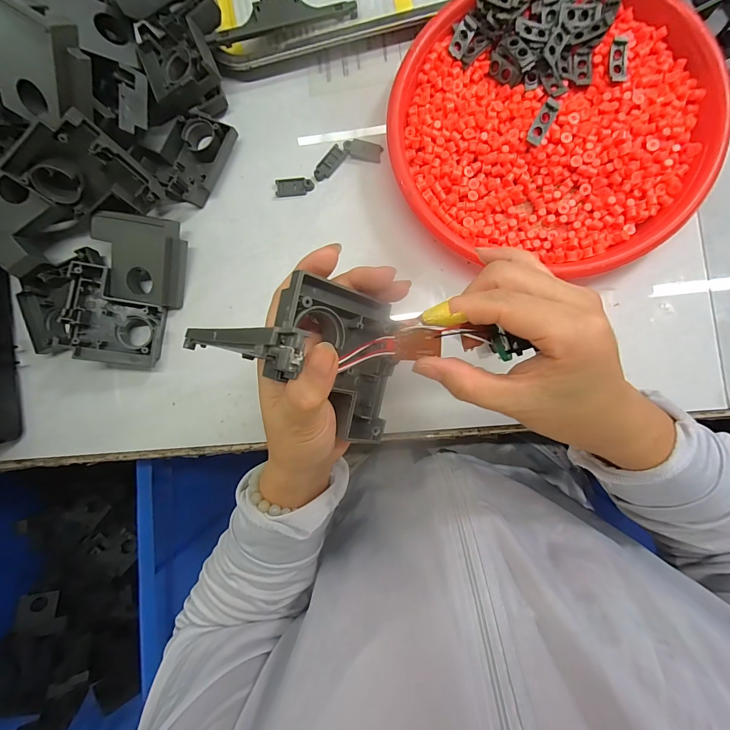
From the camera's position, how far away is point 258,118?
0.331m

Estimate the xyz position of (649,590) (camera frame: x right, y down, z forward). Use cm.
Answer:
(14.8, 11.8, 18.2)

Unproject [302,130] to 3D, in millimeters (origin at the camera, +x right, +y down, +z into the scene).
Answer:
(-58, -220, 323)

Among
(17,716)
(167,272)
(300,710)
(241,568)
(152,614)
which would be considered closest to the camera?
(300,710)

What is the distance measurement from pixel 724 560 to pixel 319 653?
26.5cm

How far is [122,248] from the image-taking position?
30.9 centimetres

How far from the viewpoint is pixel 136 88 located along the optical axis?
29.7 centimetres

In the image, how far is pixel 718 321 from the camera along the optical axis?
27.9 cm

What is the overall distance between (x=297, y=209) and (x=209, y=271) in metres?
0.101

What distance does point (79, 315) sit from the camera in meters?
0.311

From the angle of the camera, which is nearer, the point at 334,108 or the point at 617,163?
the point at 617,163

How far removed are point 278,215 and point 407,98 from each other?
0.150 m

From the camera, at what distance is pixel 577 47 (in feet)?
0.913

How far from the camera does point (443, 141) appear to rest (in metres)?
0.286

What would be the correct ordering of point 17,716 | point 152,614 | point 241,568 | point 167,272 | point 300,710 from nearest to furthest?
point 300,710
point 241,568
point 167,272
point 152,614
point 17,716

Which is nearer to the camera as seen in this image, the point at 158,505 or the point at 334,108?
the point at 334,108

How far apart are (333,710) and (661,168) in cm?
41.0

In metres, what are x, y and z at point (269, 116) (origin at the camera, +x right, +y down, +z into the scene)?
(-0.091, -0.237, 0.329)

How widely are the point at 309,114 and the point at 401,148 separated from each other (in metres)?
0.106

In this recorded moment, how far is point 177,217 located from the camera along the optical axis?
333 mm

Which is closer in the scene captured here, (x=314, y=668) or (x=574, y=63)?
(x=314, y=668)

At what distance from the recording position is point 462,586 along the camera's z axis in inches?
7.68

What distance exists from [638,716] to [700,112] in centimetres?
39.2
